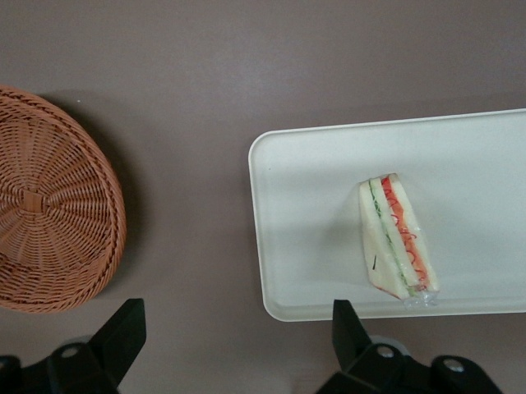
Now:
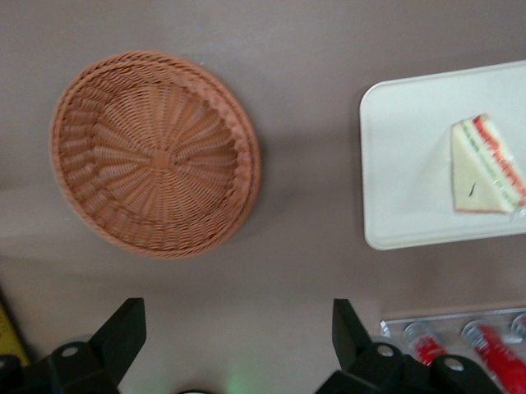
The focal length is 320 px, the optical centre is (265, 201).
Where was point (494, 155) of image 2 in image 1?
[397, 223]
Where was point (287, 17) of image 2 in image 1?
[166, 56]
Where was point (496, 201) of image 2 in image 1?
[392, 281]
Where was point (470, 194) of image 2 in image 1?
[373, 268]
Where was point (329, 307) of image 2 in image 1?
[230, 382]
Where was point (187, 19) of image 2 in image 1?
[61, 53]
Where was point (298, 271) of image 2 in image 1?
[192, 336]
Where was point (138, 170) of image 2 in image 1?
[9, 210]
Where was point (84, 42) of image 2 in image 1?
out of view
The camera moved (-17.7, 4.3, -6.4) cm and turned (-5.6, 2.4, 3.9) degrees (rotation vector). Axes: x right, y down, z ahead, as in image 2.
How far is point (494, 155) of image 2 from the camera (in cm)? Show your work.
Same point in image 1: (397, 223)
Lens distortion: small
With the camera's turn undone = (397, 223) rotated by (5.6, -2.4, -3.9) degrees = (382, 183)
Parallax in x = 382 − 494 = -112 px
Pixels from centre = 382 − 265 = 117 px
Depth = (focal length × move right − pixels from centre × move ahead) / parallax = (320 × (-17.7) − 117 × (-6.4)) / (-112) = (-5664 − (-748.8)) / (-112) = -4915.2 / (-112) = 43.9 cm
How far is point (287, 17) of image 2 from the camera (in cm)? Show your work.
Same point in image 1: (166, 56)
Lens distortion: small
With the camera's turn undone = (166, 56) rotated by (5.6, -2.4, -3.9) degrees = (134, 22)
Parallax in x = 134 − 287 = -153 px
Pixels from centre = 134 − 265 = -131 px
Depth = (focal length × move right − pixels from centre × move ahead) / parallax = (320 × (-17.7) − (-131) × (-6.4)) / (-153) = (-5664 − 838.4) / (-153) = -6502.4 / (-153) = 42.5 cm
